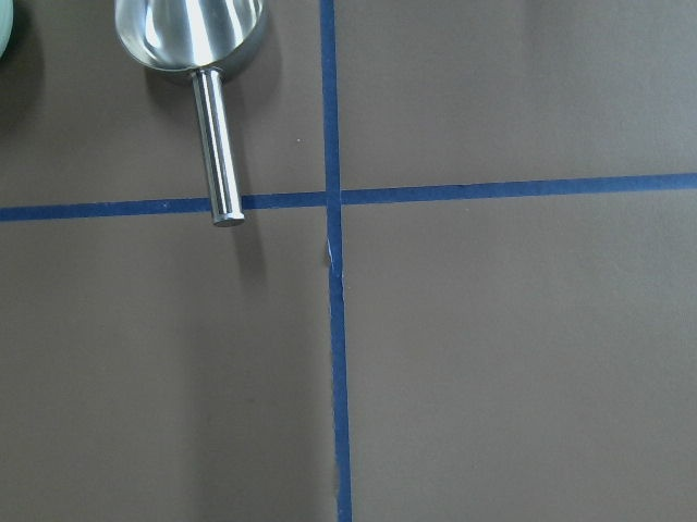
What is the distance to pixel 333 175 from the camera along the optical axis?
13.66 inches

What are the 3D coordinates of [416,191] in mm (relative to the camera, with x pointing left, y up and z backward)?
(-46, 46, -344)

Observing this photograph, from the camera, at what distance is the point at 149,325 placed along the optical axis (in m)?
0.36

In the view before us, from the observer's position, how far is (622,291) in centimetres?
33.6

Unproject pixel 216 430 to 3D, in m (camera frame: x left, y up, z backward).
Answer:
(0.094, -0.120, -0.353)

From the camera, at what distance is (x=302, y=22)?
0.35 meters

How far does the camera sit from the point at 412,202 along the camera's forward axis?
0.34 metres

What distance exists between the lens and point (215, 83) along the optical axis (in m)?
0.31

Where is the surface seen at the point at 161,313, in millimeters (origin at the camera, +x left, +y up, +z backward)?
(133, -38, -355)

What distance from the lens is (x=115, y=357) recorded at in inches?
14.07

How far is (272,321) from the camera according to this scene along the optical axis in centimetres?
35.0

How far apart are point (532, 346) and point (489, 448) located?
0.247ft

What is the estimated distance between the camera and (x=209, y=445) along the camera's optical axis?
1.159 feet

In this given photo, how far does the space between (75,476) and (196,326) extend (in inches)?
5.52

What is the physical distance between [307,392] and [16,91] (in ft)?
0.98

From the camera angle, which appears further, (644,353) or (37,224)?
(37,224)

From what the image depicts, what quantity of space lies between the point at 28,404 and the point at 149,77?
0.819 ft

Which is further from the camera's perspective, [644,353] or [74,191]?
[74,191]

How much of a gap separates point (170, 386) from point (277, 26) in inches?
10.34
